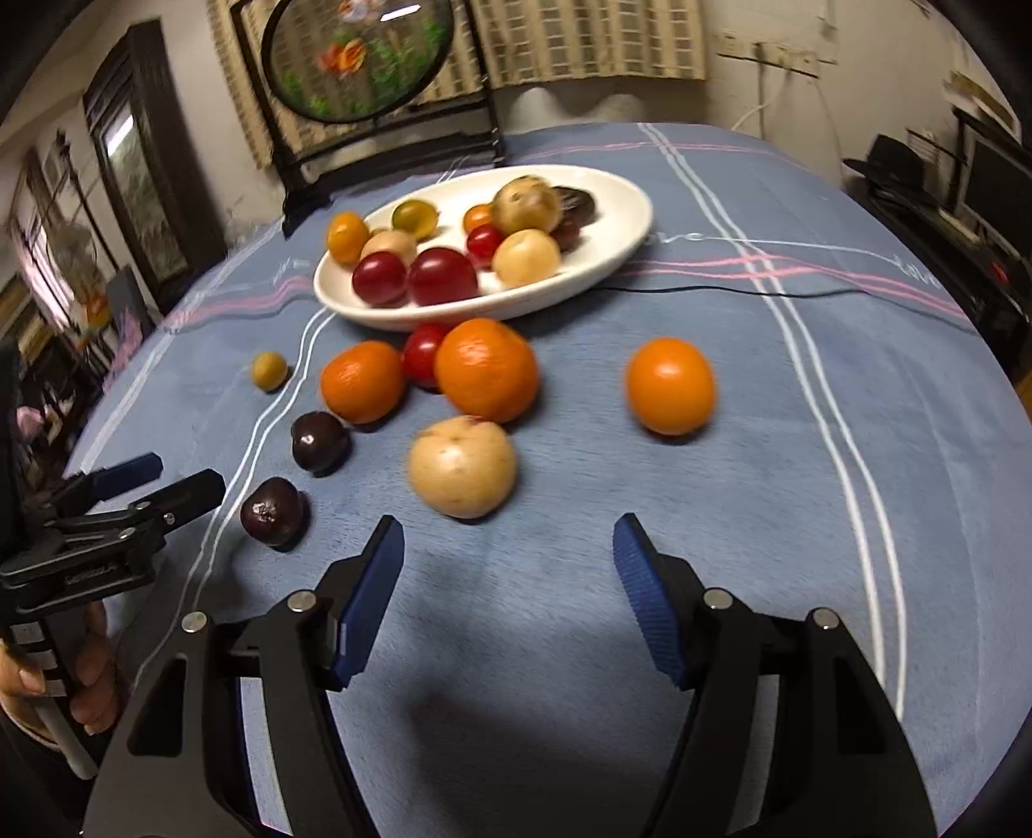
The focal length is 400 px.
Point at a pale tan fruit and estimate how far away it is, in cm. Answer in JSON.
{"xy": [463, 476], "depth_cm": 13.7}
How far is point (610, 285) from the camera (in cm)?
22.7
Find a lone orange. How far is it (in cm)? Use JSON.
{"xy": [671, 385], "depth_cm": 13.8}
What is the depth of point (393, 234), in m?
0.27
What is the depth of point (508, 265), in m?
0.21
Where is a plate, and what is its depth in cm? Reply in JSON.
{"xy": [620, 258], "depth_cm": 20.1}
